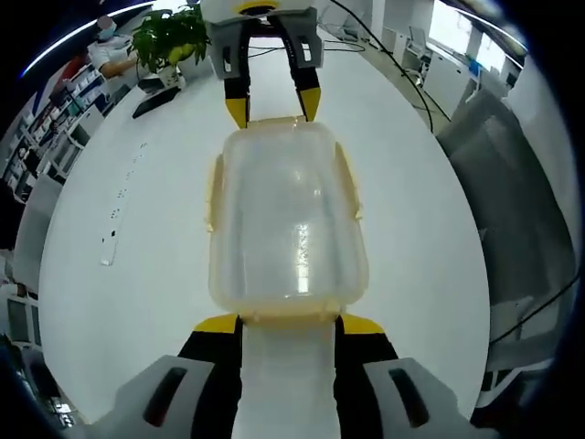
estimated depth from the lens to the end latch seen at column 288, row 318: 10.6 centimeters
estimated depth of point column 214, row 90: 36.6 centimeters
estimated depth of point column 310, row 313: 10.7 centimeters
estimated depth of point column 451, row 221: 19.8 centimeters
